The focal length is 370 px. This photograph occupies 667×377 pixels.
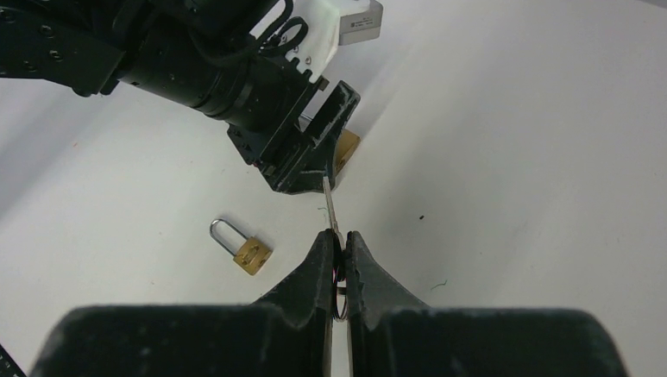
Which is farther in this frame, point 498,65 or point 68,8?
point 498,65

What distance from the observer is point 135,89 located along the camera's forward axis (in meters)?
0.49

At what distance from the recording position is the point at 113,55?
0.636 ft

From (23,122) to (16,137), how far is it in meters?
0.02

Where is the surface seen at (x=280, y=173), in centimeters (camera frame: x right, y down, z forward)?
(-4.3, -1.2, 30.2)

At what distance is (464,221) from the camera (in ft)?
1.16

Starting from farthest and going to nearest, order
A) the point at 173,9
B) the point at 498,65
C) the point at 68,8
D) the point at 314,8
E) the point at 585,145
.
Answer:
the point at 498,65 > the point at 585,145 > the point at 314,8 > the point at 173,9 > the point at 68,8

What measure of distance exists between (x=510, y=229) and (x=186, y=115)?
38.6cm

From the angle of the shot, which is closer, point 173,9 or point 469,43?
point 173,9

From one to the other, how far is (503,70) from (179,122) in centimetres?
38.0

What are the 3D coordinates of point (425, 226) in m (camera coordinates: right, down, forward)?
(0.090, 0.037, 0.359)

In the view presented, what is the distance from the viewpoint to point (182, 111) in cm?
46.4

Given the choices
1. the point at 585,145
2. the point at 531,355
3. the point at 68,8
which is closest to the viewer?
the point at 531,355

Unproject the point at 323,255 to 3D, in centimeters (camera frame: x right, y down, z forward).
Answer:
(-0.3, 2.0, 11.3)

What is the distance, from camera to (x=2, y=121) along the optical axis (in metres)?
0.51

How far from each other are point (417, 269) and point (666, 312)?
0.21 metres

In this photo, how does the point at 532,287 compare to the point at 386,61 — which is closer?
the point at 532,287

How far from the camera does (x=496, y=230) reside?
34.5 cm

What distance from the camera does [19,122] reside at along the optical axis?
0.51 meters

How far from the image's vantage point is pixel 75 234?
42.8 centimetres

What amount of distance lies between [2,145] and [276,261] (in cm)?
41.5

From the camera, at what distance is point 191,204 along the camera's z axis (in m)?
0.41

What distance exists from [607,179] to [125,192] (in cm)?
50.8
